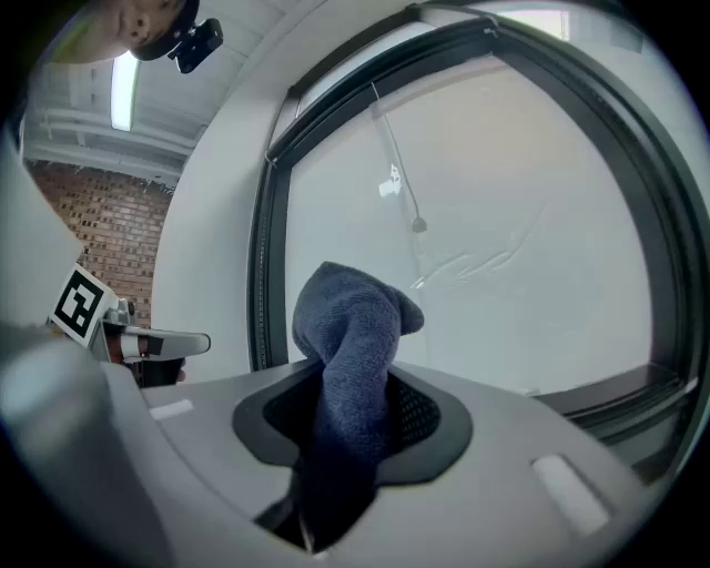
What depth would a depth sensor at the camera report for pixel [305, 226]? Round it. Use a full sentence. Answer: Pixel [305, 226] has a depth from the camera of 19 inches.
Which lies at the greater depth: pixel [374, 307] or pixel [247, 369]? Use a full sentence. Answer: When pixel [374, 307] and pixel [247, 369] are compared by camera distance, the farther is pixel [247, 369].
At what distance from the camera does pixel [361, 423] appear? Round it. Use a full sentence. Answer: The estimated depth of pixel [361, 423] from the camera is 3 inches.
